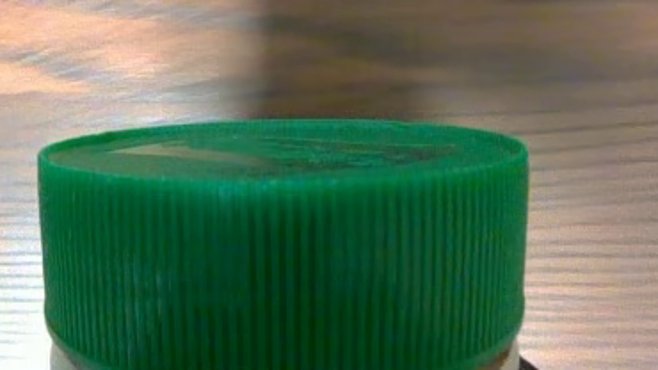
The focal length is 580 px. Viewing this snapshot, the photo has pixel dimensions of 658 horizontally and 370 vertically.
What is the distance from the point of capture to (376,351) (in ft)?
0.19

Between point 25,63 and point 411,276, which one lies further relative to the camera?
point 25,63

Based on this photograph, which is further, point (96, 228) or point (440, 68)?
point (440, 68)

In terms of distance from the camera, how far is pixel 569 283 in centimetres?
16.9

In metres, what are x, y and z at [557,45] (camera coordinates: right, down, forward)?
(0.059, -0.037, 0.159)

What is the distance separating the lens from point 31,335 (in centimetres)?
16.8

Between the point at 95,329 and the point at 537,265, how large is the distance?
13.5 centimetres

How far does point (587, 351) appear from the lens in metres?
0.17

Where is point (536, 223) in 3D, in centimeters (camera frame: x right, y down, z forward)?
(5.7, 1.1, 16.6)

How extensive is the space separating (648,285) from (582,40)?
0.231ft

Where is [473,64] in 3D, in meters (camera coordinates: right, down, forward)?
(0.038, -0.032, 0.159)

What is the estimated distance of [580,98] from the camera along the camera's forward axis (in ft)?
0.53

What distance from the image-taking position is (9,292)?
16.6 centimetres

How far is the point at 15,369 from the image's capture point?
170 millimetres

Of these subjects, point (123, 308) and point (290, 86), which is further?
point (290, 86)

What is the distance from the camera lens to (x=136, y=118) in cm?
15.9

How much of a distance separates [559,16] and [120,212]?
13.6 cm

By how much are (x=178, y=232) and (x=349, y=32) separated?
0.11 m

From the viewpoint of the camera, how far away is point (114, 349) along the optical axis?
2.42 inches

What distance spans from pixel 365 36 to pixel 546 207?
0.224 feet

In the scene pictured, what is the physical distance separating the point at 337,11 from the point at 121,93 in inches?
2.51
